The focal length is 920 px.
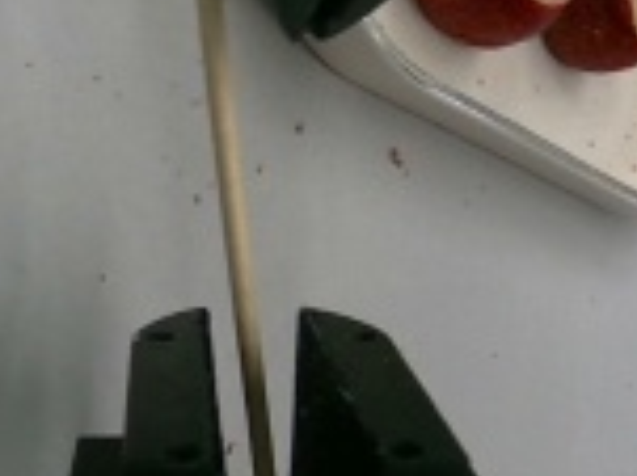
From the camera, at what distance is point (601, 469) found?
0.217 meters

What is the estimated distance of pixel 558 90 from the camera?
0.214 m

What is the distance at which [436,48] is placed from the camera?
18.4 cm

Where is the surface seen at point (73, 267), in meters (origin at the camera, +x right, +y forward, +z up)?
(-0.033, 0.121, -0.004)

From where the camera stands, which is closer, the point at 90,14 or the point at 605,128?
the point at 90,14

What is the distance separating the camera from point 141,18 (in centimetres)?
13.6

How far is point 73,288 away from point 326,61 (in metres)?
0.063

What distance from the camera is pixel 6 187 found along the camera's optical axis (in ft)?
0.379

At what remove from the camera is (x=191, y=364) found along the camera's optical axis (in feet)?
0.277

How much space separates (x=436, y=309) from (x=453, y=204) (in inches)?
0.86

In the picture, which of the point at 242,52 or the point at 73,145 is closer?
the point at 73,145

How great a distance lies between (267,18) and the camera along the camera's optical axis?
155 millimetres

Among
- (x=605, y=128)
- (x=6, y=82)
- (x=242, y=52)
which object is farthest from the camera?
(x=605, y=128)

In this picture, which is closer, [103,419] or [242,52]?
[103,419]

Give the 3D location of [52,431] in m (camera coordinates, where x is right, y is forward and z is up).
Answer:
(-0.035, 0.115, -0.025)

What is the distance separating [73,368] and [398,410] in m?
0.057

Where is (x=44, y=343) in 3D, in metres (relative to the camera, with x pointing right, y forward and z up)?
(-0.036, 0.117, -0.014)

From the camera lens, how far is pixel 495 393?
190mm

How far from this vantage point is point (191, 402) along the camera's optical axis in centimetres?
7.8

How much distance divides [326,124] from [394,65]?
0.062ft

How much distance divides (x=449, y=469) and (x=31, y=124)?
76 mm

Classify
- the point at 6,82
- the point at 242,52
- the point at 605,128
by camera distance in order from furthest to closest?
the point at 605,128, the point at 242,52, the point at 6,82

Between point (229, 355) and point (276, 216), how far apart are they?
0.028 meters
